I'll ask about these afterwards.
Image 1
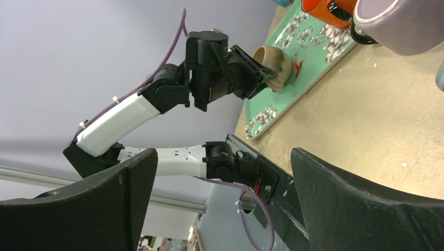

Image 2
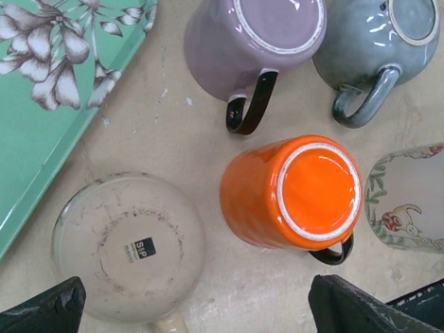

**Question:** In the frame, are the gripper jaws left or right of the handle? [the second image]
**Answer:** left

